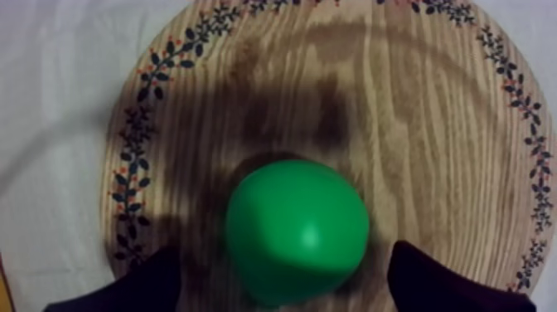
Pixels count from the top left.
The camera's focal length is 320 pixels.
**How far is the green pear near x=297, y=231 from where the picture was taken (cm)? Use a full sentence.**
The green pear near x=297, y=231 appears at a camera distance of 13.5cm.

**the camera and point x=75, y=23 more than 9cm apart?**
Yes

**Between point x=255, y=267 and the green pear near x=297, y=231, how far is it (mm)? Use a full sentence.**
From the green pear near x=297, y=231 to point x=255, y=267 it is 27mm.

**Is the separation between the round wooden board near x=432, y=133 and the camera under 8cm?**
No

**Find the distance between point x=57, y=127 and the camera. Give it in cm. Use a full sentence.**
The depth of point x=57, y=127 is 19.2cm.

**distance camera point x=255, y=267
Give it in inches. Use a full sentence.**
In camera coordinates, point x=255, y=267 has a depth of 5.6in.

